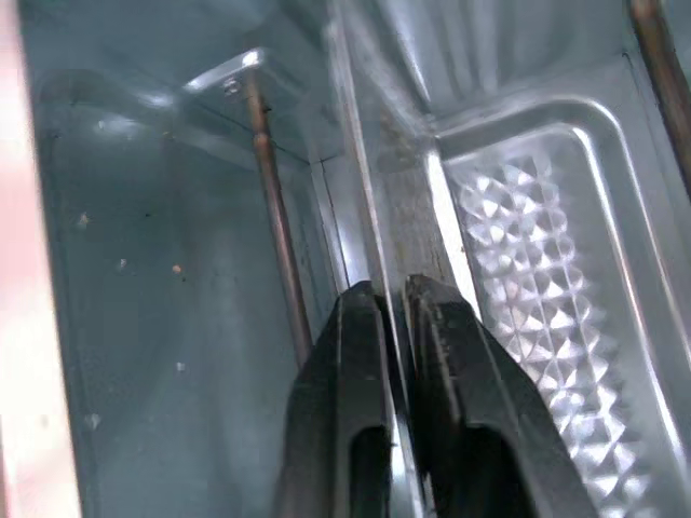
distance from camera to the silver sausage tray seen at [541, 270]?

approx. 8.6 inches

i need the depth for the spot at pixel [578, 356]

approx. 8.1 inches

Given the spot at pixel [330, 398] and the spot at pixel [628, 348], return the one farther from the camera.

the spot at pixel [628, 348]

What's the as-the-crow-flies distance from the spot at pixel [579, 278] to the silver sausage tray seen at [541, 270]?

approx. 0.7 inches

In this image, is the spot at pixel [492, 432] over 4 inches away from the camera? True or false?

false

